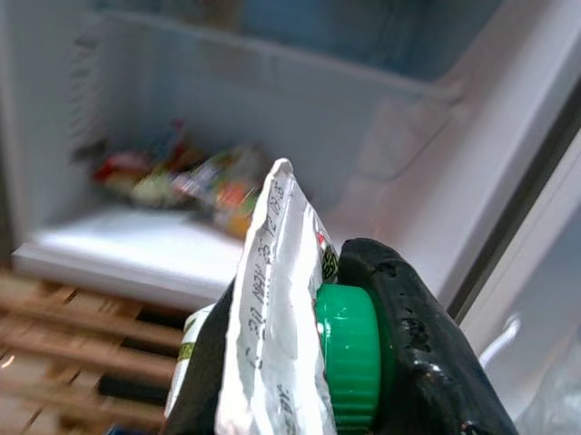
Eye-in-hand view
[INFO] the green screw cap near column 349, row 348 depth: 65 millimetres
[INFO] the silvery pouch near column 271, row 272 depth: 69 millimetres
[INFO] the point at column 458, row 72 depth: 357 millimetres
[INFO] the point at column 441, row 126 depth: 370 millimetres
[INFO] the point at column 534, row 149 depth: 256 millimetres
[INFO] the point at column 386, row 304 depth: 67 millimetres
